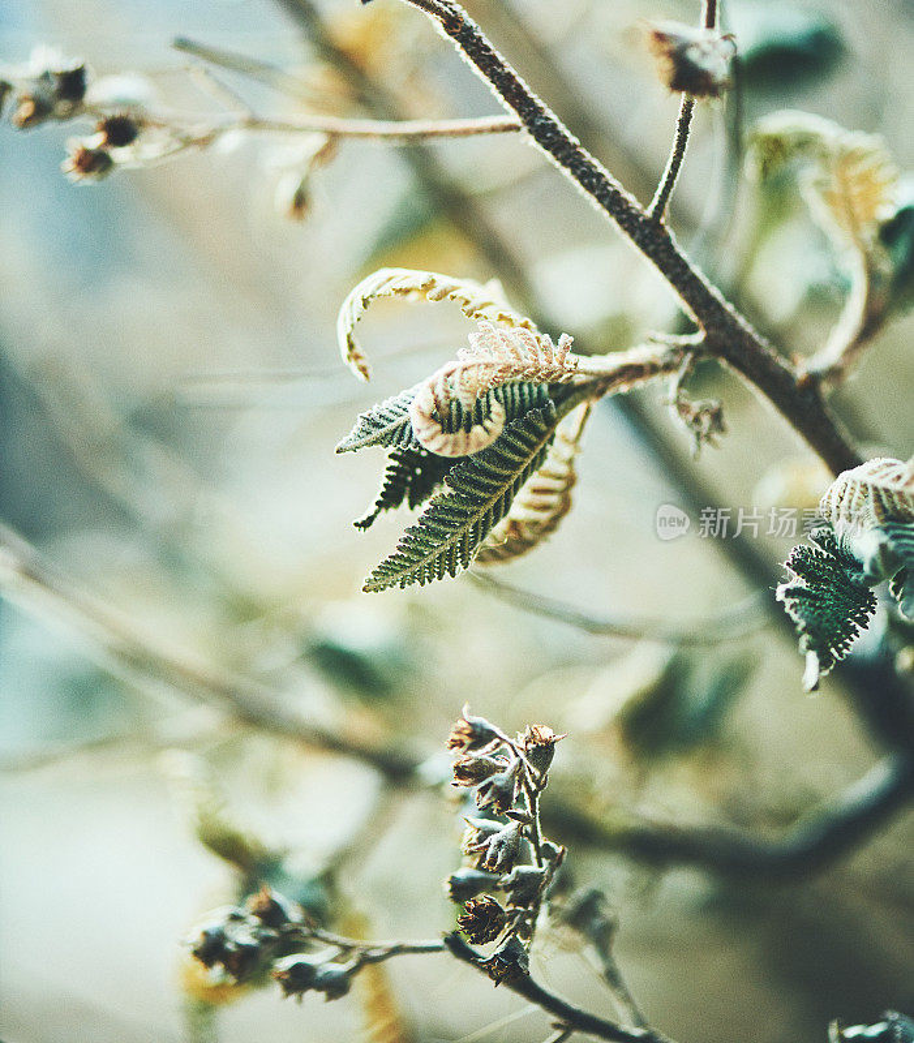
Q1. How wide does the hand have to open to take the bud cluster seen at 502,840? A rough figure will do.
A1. 1 cm

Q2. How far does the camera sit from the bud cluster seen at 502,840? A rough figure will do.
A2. 12 cm

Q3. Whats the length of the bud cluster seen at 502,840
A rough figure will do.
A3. 3 cm

